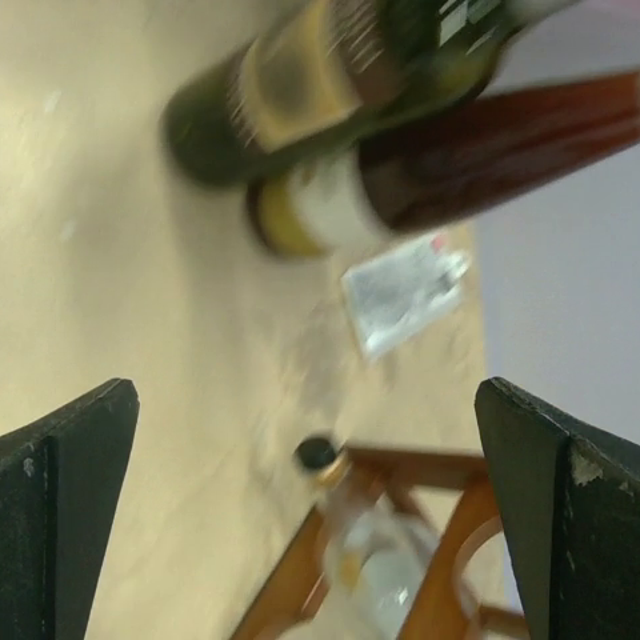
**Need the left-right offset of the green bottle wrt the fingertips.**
2.4cm right.

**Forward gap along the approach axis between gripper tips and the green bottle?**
17.5cm.

